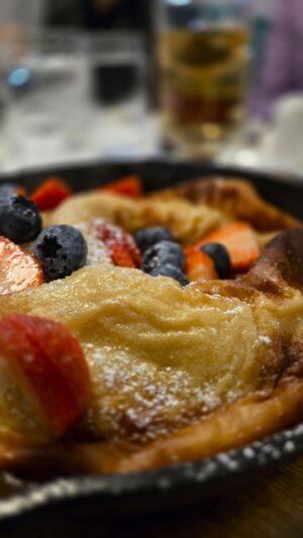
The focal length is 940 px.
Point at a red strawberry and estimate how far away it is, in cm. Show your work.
Pixel: (118, 244)
Opposite edges: (96, 219), (138, 266)
Size in the image = √((138 − 96)² + (266 − 219)²) = 63 px
Real size ≈ 2.1 cm
Depth = focal length × real size / size in the image = 940 × 2.1 / 63 = 31.3 cm
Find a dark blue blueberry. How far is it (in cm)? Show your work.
Pixel: (61, 251)
Opposite edges: (52, 280), (68, 226)
Size in the image = √((68 − 52)² + (280 − 226)²) = 56 px
Real size ≈ 1.7 cm
Depth = focal length × real size / size in the image = 940 × 1.7 / 56 = 28.5 cm
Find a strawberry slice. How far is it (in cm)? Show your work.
Pixel: (235, 243)
Opposite edges: (215, 230), (257, 257)
Size in the image = √((257 − 215)² + (257 − 230)²) = 50 px
Real size ≈ 1.7 cm
Depth = focal length × real size / size in the image = 940 × 1.7 / 50 = 32.0 cm
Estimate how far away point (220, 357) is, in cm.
25.9
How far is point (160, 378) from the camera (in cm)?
25.5
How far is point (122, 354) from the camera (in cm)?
25.8
